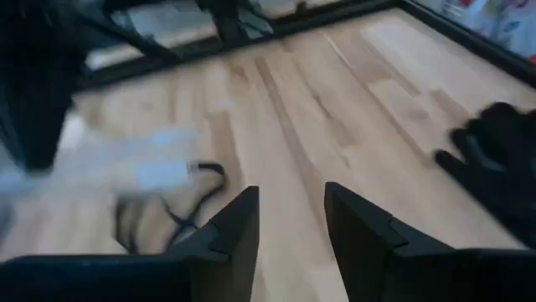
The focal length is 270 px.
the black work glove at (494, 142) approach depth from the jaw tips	0.18 metres
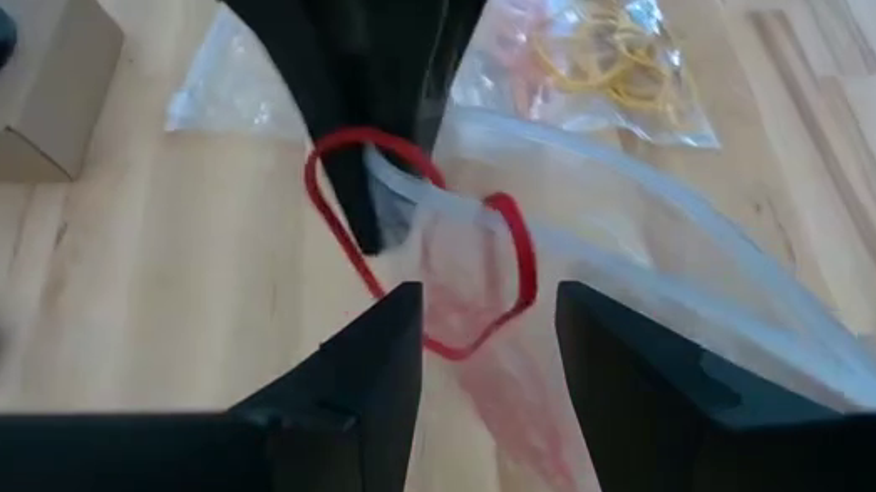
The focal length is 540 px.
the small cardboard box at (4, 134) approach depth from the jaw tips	0.16 metres
